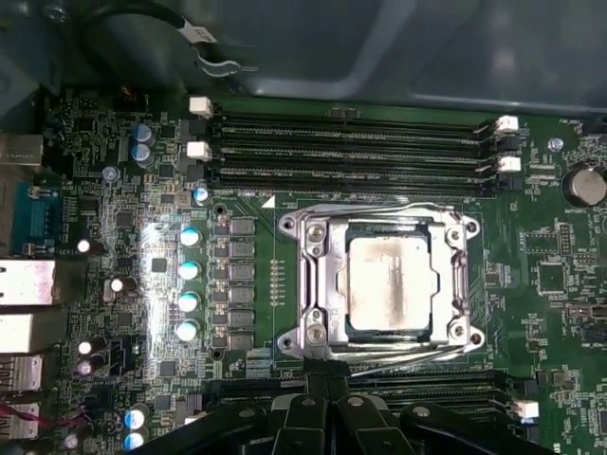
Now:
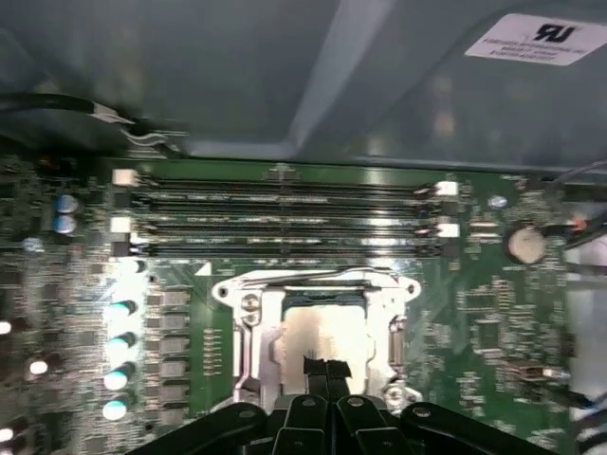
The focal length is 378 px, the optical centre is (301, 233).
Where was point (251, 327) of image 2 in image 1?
[316, 258]
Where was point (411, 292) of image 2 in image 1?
[472, 230]
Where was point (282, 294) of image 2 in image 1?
[345, 227]
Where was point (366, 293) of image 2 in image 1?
[428, 228]
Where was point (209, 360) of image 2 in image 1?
[274, 291]
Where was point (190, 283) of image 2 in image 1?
[256, 215]
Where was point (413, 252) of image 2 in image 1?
[472, 190]
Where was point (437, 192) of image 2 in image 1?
[498, 128]
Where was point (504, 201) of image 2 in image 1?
[562, 144]
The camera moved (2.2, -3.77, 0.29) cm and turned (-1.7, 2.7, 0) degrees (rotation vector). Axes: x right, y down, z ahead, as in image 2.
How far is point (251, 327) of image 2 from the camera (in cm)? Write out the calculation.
Same point in image 1: (316, 258)
Lens distortion: small
Corrected for the turn = (316, 258) rotated by (1.7, -2.7, 0) degrees = (298, 247)
Shift in y = 247 - 327 = -80 px
Pixels from centre = 247 - 233 = 14 px
Depth = (focal length * move down - pixels from centre * move ahead) / shift = (378 * (-3.77) - 14 * 0.29) / (-80) = (-1425.06 - 4.06) / (-80) = -1429.12 / (-80) = 17.9 cm
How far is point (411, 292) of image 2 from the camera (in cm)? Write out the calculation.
Same point in image 1: (472, 230)
Lens distortion: small
Corrected for the turn = (472, 230) rotated by (1.7, -2.7, 0) degrees = (451, 219)
Shift in y = 219 - 292 = -73 px
Pixels from centre = 219 - 233 = -14 px
Depth = (focal length * move down - pixels from centre * move ahead) / shift = (378 * (-3.77) - (-14) * 0.29) / (-73) = (-1425.06 - (-4.06)) / (-73) = -1421 / (-73) = 19.5 cm
